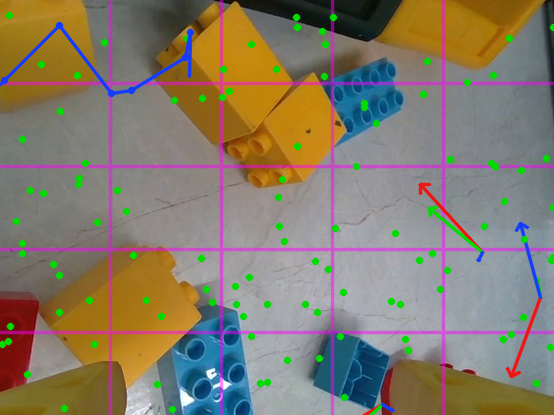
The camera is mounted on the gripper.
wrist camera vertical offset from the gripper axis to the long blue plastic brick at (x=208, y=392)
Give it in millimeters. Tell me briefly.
48 millimetres down in the tool frame.
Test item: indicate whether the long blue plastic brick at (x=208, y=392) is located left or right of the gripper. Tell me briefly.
Left, judging by the image.
